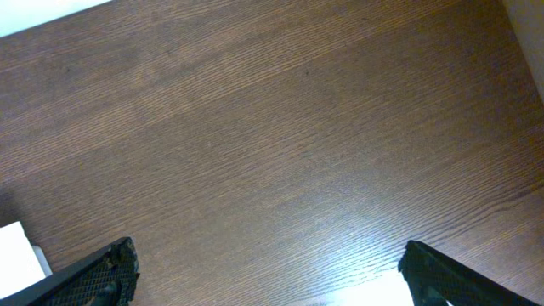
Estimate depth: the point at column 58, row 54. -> 31 cm
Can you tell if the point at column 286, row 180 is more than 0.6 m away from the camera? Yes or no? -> No
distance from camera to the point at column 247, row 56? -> 33 cm
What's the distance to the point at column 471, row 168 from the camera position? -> 35 cm
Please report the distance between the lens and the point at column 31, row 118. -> 30 cm
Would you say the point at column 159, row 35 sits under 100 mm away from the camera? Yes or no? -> No
